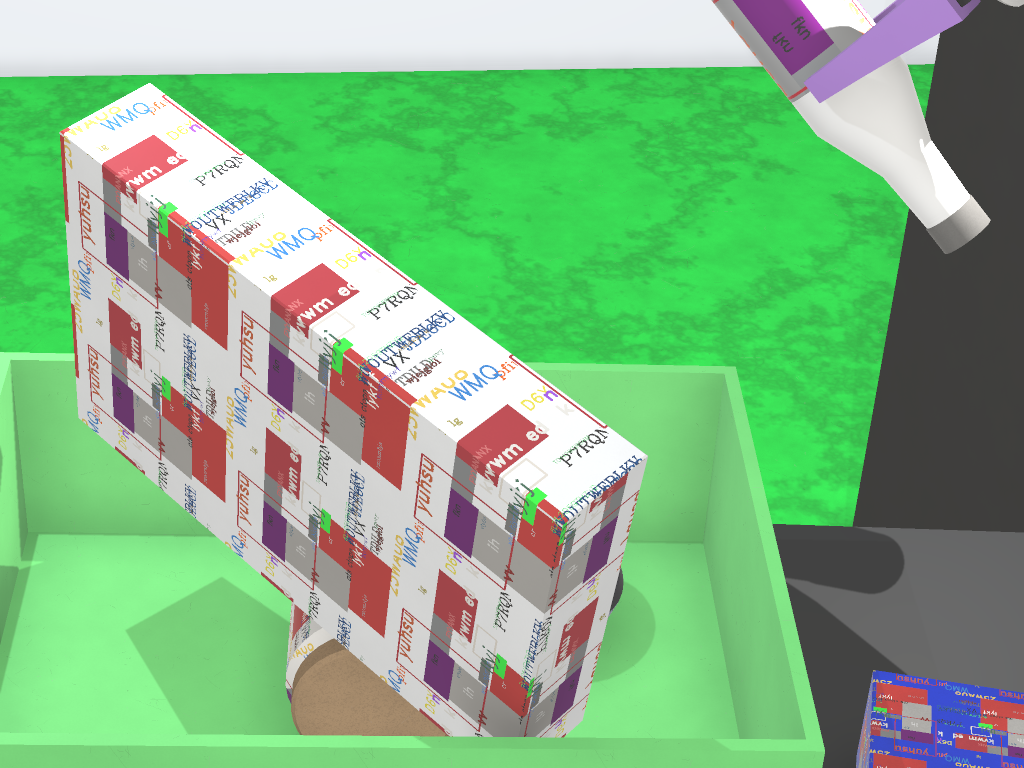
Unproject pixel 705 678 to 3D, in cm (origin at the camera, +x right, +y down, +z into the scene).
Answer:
(10.3, 15.7, 110.3)

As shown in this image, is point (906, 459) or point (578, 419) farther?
point (906, 459)

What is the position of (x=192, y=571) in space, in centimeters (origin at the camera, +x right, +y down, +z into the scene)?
(-17.8, 10.4, 115.6)

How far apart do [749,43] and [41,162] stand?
7.104ft

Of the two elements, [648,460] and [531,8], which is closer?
[648,460]

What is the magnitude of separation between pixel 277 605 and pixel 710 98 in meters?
2.37

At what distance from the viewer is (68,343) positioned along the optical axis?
269.6cm

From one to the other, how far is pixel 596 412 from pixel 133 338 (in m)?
0.29

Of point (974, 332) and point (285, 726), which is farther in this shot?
point (974, 332)

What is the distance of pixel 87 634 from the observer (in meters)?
1.11

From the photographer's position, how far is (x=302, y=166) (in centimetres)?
312.8

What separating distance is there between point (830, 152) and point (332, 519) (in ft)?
7.99

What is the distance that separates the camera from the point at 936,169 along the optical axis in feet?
3.62

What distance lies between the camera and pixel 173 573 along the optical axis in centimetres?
115.4

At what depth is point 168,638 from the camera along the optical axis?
110.9cm

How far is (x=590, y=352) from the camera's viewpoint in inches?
107.86

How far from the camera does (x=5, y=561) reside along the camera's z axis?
1.11 meters
